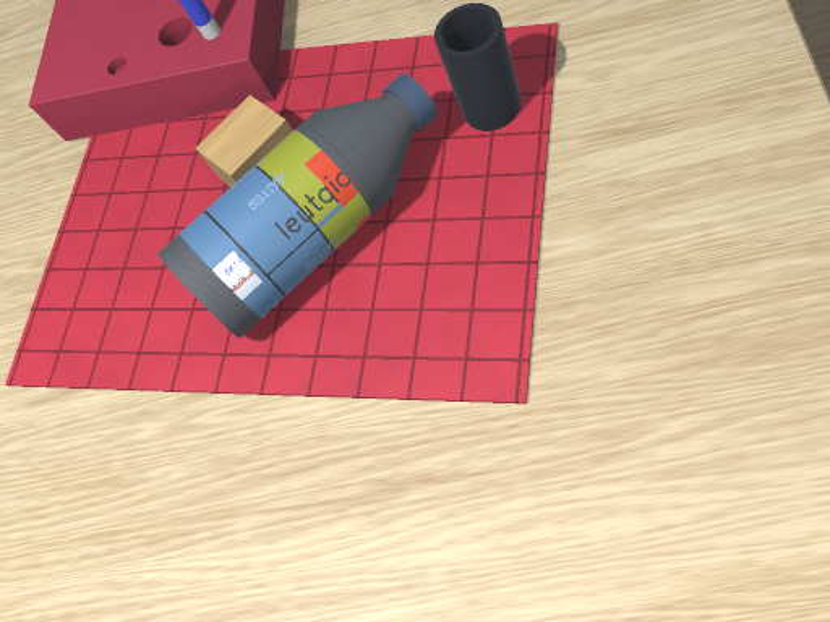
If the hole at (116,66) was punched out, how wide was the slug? 1.4 centimetres
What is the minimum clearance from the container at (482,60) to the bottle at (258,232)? 1.4 centimetres
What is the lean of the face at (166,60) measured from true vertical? 90°
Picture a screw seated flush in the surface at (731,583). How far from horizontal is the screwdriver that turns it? 90°
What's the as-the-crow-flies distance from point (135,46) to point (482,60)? 24.0 centimetres
